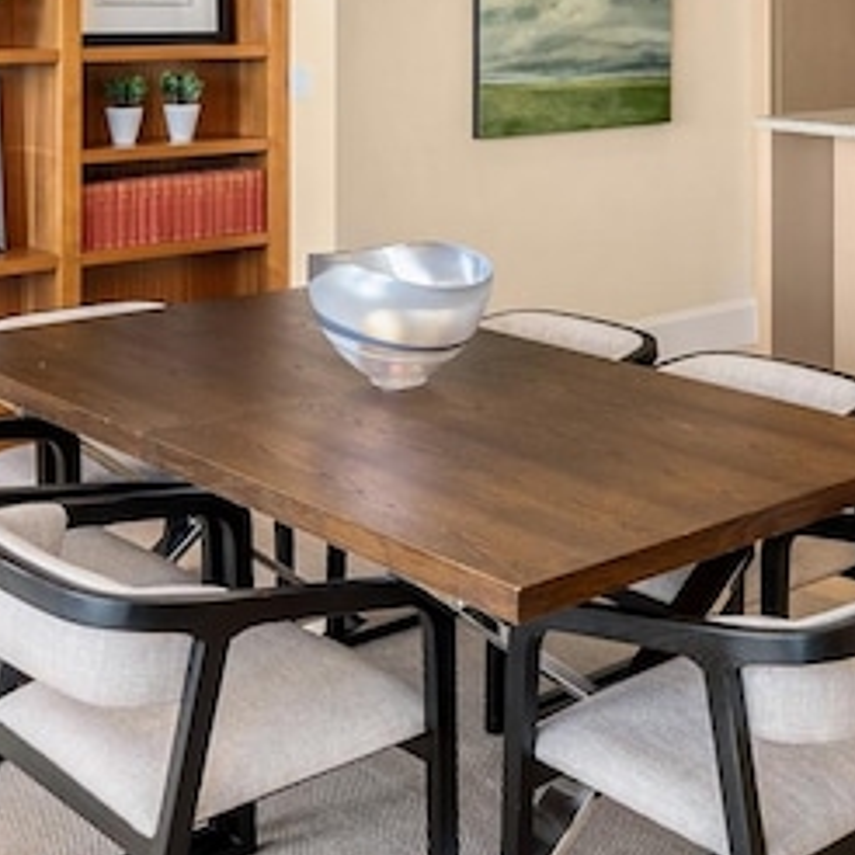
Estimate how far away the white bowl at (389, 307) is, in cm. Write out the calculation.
Edges: (307, 297), (489, 297)
Actual span ≈ 29.7 cm
Span in pixels = 489 - 307 = 182 px
Focal length ≈ 1660 px
Depth = focal length × actual span / span in pixels = 1660 × 29.7 / 182 = 270.9 cm
